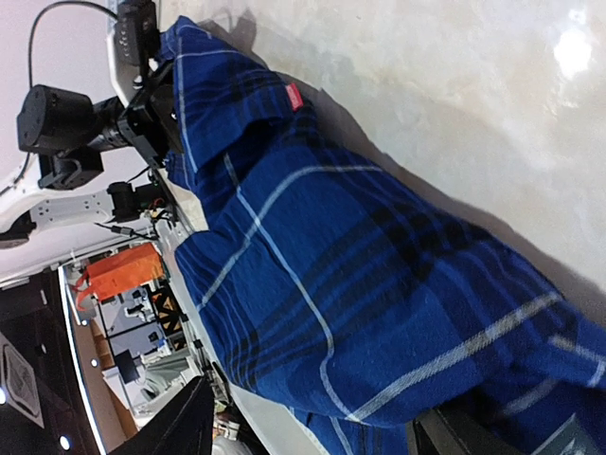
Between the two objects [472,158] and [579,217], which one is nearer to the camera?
[579,217]

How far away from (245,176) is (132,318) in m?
4.190

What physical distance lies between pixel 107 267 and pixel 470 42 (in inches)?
50.45

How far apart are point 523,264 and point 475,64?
89 millimetres

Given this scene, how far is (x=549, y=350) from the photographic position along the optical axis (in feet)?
0.286

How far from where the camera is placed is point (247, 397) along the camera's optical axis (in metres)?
0.652

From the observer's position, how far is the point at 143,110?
0.750 feet

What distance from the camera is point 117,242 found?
0.920 m

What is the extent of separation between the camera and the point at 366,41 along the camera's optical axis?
0.158 meters

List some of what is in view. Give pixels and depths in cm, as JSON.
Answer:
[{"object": "plaid", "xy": [311, 284], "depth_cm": 15.0}]

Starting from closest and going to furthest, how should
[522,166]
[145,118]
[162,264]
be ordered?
1. [522,166]
2. [145,118]
3. [162,264]

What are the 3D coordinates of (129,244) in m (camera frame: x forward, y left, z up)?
(1.020, 0.615, -0.061)

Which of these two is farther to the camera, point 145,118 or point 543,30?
point 145,118

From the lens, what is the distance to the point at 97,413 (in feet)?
12.818

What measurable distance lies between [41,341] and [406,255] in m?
5.914

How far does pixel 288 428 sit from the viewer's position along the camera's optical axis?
480 millimetres

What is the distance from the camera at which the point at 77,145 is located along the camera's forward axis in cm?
25.3

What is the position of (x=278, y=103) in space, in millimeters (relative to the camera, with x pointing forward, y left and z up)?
(191, 16, 76)
